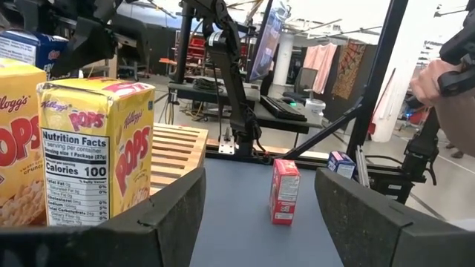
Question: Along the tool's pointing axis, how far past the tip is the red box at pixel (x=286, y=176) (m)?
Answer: 0.312 m

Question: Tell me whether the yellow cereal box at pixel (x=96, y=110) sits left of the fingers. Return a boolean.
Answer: true

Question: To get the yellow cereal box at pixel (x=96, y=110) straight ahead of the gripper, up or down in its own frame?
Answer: up

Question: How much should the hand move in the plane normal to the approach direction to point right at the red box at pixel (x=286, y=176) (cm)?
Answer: right 7.8 cm and down 17.7 cm

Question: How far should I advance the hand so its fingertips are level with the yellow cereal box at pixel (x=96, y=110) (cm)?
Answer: 2.3 cm

